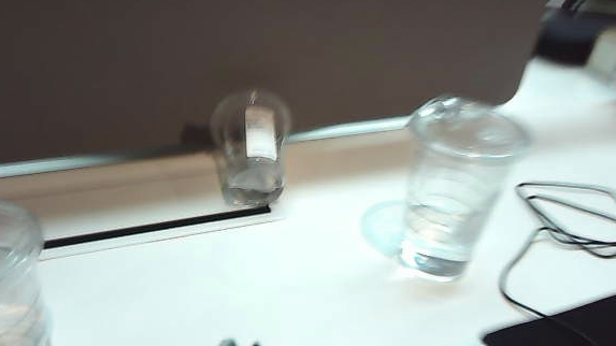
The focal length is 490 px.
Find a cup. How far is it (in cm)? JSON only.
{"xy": [468, 146], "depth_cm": 37.0}
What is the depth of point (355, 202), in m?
0.547
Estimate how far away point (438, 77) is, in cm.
66.5
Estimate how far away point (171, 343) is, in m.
0.382
